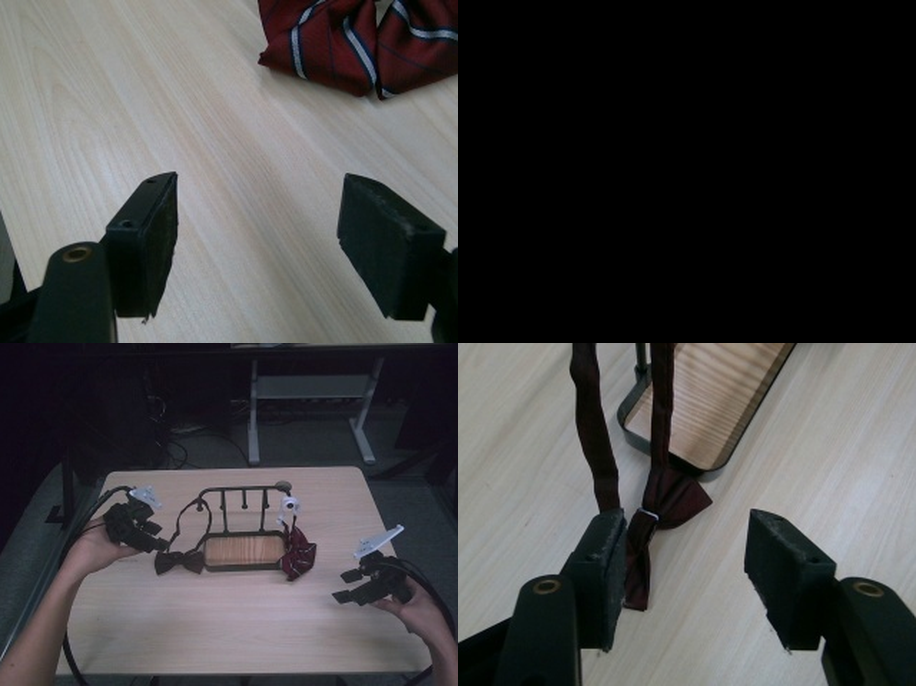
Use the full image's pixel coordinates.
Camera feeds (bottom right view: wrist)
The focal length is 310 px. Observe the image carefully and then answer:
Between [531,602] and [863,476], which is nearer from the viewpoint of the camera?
[531,602]

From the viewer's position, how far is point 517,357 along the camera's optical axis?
0.289 metres

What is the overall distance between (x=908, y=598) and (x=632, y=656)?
221 millimetres

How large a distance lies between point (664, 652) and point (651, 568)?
0.065m

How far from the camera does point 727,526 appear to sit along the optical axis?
26.2cm

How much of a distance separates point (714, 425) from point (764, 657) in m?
0.193

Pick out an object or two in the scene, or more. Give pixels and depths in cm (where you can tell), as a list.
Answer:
- dark maroon bow tie (660, 511)
- pale wooden table (464, 472): 26.1 cm

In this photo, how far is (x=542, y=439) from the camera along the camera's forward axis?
27.1 cm

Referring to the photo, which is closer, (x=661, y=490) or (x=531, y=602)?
(x=531, y=602)

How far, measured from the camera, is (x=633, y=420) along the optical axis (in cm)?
26.7

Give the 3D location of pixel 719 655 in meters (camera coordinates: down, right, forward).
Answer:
(0.108, 0.024, 0.240)

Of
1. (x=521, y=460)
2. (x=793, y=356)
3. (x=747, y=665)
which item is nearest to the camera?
(x=747, y=665)

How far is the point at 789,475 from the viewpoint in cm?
27.5

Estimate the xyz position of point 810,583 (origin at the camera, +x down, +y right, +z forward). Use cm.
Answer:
(1.6, 2.8, 7.4)

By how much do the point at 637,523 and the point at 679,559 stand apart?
1.79 inches

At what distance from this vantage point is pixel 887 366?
303mm

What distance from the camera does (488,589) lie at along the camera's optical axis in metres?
0.241

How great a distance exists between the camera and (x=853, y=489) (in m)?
0.275
